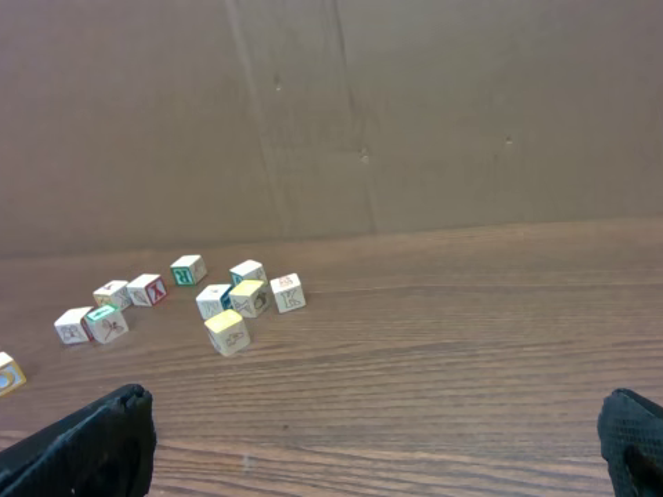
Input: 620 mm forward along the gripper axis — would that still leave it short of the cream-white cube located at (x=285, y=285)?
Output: no
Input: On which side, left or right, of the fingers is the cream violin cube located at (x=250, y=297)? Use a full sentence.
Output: Relative to the gripper, the cream violin cube located at (x=250, y=297) is on the left.
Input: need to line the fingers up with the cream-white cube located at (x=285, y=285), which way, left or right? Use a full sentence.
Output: Aligning the TCP with the cream-white cube located at (x=285, y=285) requires a shift to the left.
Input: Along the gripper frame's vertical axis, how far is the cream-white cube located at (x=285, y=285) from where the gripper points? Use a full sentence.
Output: The gripper's vertical error to the cream-white cube located at (x=285, y=285), expressed in its own frame, is 17.2 cm down.
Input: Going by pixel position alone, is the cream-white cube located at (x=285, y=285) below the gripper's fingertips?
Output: No.
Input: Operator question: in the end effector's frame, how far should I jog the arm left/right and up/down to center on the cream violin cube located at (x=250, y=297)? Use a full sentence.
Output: Aligning the claw with the cream violin cube located at (x=250, y=297) in the tool frame takes 15.1 cm to the left and 18.2 cm down.
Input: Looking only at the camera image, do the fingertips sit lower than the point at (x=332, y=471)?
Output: No.
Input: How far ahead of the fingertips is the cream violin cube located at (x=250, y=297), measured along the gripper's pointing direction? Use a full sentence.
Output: Ignoring sideways offset, the cream violin cube located at (x=250, y=297) is ahead of the fingertips along the gripper's pointing direction by 34.9 cm.
